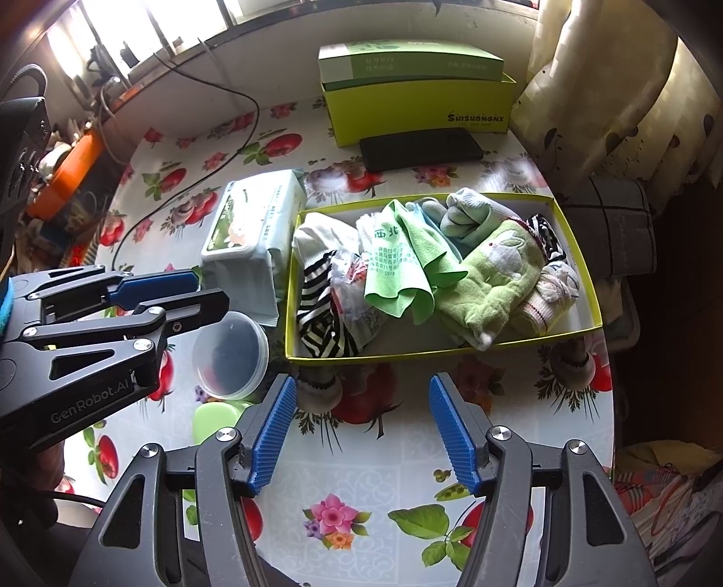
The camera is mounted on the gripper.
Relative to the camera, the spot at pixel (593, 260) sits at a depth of 431 millimeters.
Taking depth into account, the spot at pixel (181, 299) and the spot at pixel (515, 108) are 514 millimeters apart.
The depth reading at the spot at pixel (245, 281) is 234 millimeters.
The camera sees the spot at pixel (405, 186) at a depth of 311 millimeters.
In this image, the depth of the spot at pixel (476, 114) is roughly 312 millimeters.
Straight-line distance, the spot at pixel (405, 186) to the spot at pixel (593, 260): 458 millimeters.
